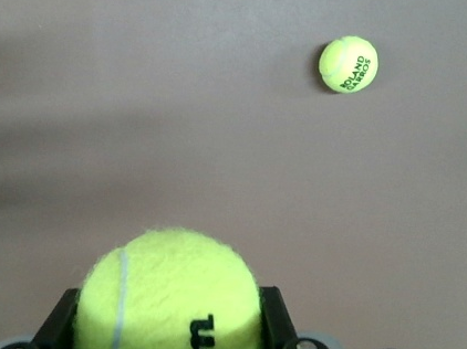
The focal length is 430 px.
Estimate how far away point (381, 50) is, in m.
0.552
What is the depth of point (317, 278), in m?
0.617
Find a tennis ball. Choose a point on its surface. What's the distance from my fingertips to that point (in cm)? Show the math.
Where the fingertips would meet: pixel (172, 304), depth ≈ 16.4 cm
Tennis ball: pixel (167, 318), depth ≈ 11.6 cm
Ahead = object depth - fingertip depth = 11.6 - 16.4 = -4.8 cm
Right of the fingertips ≈ 0.2 cm
Down from the fingertips ≈ -1.4 cm
Distance = sqrt(ahead^2 + right^2 + down^2) = sqrt((-4.8)^2 + 0.2^2 + (-1.4)^2) = 5.0 cm
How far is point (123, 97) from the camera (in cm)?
55.0
